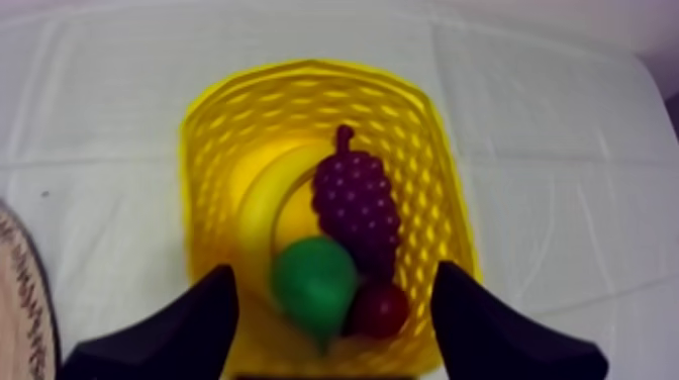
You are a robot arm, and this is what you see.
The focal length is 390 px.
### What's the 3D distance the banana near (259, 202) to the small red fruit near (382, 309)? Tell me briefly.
Roughly 12.5 centimeters in a straight line.

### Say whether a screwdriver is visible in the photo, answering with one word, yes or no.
No

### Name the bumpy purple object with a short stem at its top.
A bunch of grapes

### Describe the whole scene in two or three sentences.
A yellow basket with a patterned, woven-looking wall sits on a pale cloth-covered surface and holds a banana, a bunch of purple grapes, a green fruit and a small red fruit. Two dark gripper fingers reach in from the bottom of the view, and part of a round, light brown object shows at the left edge.

